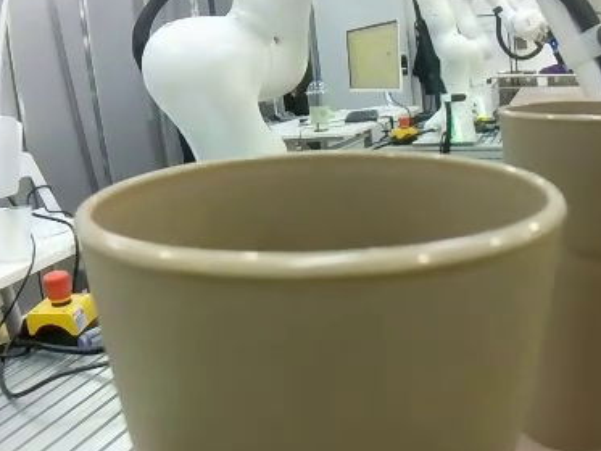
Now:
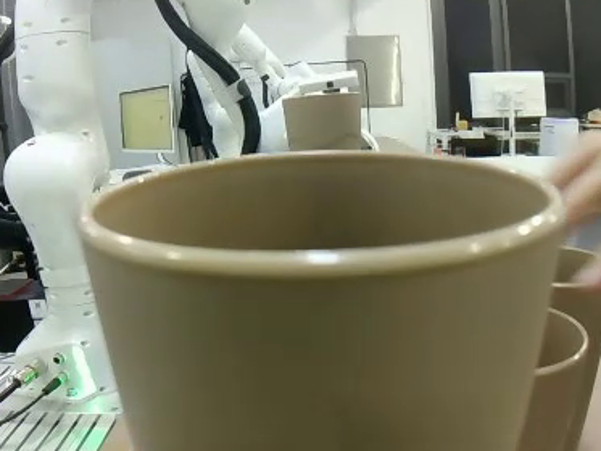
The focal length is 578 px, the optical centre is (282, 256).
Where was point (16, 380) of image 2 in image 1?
hidden
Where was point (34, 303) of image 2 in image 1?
hidden
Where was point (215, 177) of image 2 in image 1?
moved
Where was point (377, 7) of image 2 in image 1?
out of view
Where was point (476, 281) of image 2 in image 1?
on the gripper
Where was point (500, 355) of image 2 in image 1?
on the gripper
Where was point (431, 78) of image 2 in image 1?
out of view
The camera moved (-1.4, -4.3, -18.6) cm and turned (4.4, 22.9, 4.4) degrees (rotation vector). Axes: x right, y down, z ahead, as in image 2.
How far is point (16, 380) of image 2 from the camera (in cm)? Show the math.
Match in image 1: hidden, so can't triangulate
Depth by eye ≈ 76.2 cm
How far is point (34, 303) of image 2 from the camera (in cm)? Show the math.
Match in image 1: hidden, so can't triangulate
Depth by eye ≈ 205.0 cm
